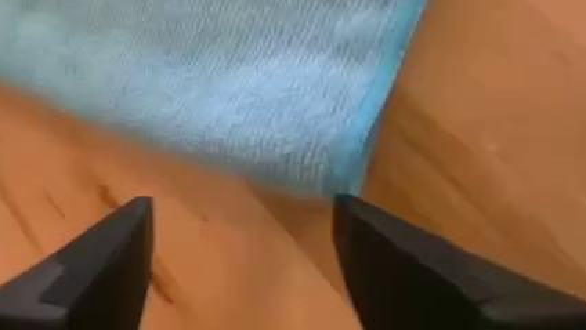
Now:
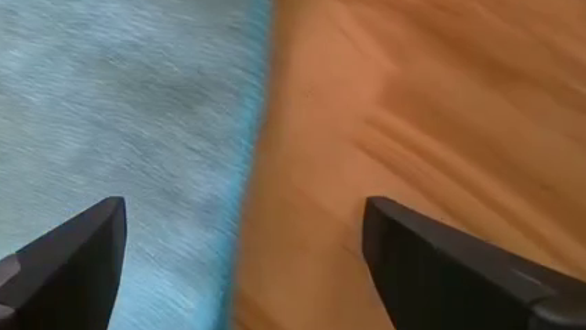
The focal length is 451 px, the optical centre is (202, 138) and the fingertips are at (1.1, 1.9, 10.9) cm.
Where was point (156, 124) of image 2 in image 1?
out of view
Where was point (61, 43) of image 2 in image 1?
out of view
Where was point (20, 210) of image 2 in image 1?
[147, 0]
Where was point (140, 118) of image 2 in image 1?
out of view
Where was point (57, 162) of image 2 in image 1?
out of view
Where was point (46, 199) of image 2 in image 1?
out of view
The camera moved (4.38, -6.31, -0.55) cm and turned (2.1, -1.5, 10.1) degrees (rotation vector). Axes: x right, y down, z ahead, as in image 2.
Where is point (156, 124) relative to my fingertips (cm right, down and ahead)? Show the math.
Match in image 1: out of view, so can't triangulate
Depth ≈ 13.2 cm
Right of the camera = (x - centre x) * depth / focal length = (156 - 202) * 13.2 / 451 = -1.3 cm
Down from the camera = (y - centre y) * depth / focal length = (124 - 138) * 13.2 / 451 = -0.4 cm
From the fingertips = (right, down, depth) - fingertips = (-1.3, -0.4, 13.2) - (1.1, 1.9, 10.9) = (-2.4, -2.3, 2.3) cm
Between the fingers? no
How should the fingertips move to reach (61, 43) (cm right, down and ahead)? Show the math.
Match in image 1: out of view, so can't triangulate
Depth ≈ 14.8 cm
Right of the camera = (x - centre x) * depth / focal length = (61 - 202) * 14.8 / 451 = -4.6 cm
Down from the camera = (y - centre y) * depth / focal length = (43 - 138) * 14.8 / 451 = -3.1 cm
From the fingertips = (right, down, depth) - fingertips = (-4.6, -3.1, 14.8) - (1.1, 1.9, 10.9) = (-5.7, -5.0, 3.9) cm
Between the fingers? no
